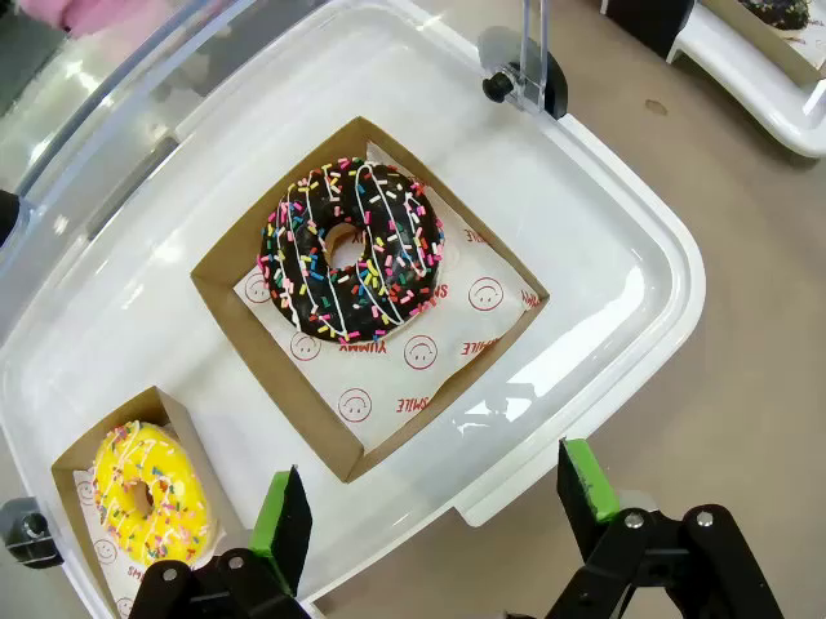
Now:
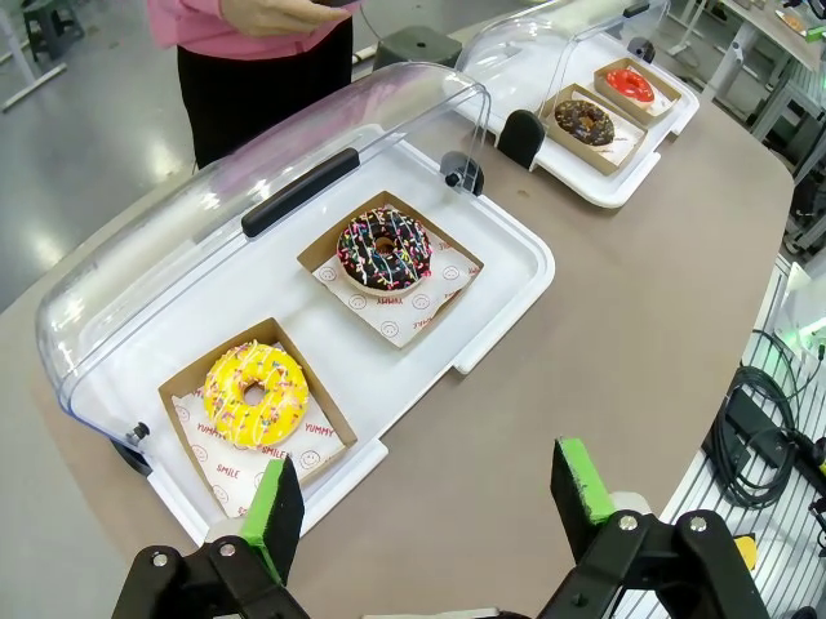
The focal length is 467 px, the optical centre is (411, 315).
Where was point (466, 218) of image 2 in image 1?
[536, 162]
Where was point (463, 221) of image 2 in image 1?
[531, 168]
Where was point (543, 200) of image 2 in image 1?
[694, 124]
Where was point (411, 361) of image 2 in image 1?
[388, 475]
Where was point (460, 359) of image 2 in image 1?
[467, 499]
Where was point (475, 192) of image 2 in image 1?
[550, 111]
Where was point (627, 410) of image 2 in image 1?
hidden
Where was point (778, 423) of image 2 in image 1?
out of view
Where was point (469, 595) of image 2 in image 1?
out of view
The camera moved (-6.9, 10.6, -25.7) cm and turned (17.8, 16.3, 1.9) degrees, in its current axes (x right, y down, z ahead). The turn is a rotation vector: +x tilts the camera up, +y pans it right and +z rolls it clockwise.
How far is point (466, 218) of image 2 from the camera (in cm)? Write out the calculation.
Match in image 1: (536, 162)
Lens distortion: too large to triangulate
Depth by eye ~ 52.5 cm
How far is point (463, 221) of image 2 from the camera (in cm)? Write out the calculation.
Match in image 1: (531, 168)
Lens distortion: too large to triangulate
Depth by eye ~ 52.5 cm
